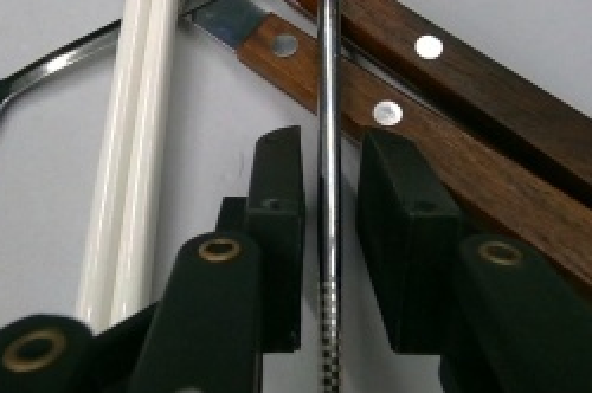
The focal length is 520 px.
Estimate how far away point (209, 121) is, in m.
0.119
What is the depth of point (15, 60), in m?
0.128
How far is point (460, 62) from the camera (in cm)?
10.9
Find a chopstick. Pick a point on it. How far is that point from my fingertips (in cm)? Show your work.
Where the fingertips would meet: pixel (319, 160), depth ≈ 11.2 cm
Chopstick: pixel (114, 290), depth ≈ 10.3 cm
Forward = object depth - fingertip depth = 10.3 - 11.2 = -0.9 cm
Right of the fingertips ≈ -4.2 cm
Down from the fingertips ≈ 2.5 cm
Total distance = sqrt(forward^2 + right^2 + down^2) = sqrt((-0.9)^2 + (-4.2)^2 + 2.5^2) = 5.0 cm
